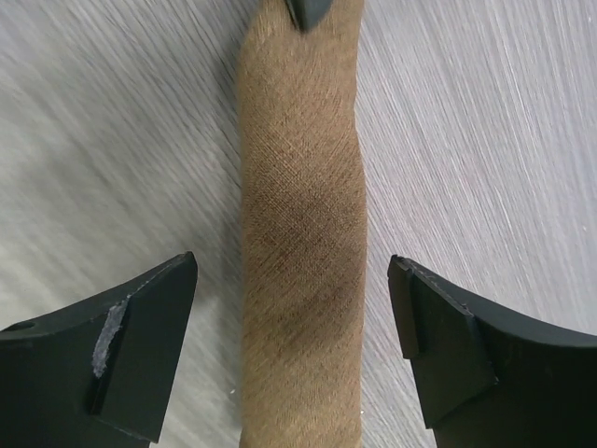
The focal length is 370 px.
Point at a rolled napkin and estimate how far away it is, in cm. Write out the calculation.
Position in the image: (298, 206)
Endpoints: (243, 224), (367, 223)
Size in pixels = sqrt((367 - 243)^2 + (224 - 223)^2) = 124 px
Real size: about 5.2 cm
Depth = focal length * real size / size in pixels = 370 * 5.2 / 124 = 15.5 cm
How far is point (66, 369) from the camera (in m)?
0.068
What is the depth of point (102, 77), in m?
0.142
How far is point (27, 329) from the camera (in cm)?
7.3
